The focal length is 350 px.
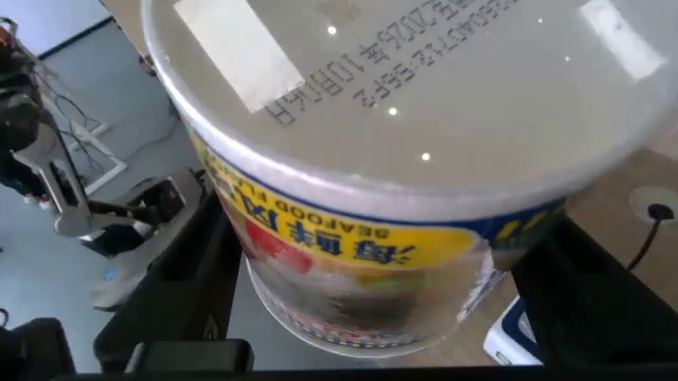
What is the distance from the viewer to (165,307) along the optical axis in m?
0.074

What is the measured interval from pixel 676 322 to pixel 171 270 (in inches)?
4.21

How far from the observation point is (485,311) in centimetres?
41.4

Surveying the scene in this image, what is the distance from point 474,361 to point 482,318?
50 millimetres

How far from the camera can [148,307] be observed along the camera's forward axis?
0.073 metres

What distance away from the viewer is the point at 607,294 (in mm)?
72

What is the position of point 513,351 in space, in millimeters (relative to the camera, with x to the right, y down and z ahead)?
(186, 172, 363)

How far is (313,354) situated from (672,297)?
0.930 m

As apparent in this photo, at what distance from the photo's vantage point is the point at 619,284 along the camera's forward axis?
2.91 inches

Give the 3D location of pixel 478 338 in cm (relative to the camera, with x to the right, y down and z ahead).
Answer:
(16.6, 17.5, 40.6)

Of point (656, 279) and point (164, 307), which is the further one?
point (656, 279)

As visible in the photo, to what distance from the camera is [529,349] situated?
1.157 ft

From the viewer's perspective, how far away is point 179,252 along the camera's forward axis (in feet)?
0.288

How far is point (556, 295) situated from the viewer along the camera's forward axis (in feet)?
0.268

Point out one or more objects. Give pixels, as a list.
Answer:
- cup (403, 159)
- scanner (520, 324)
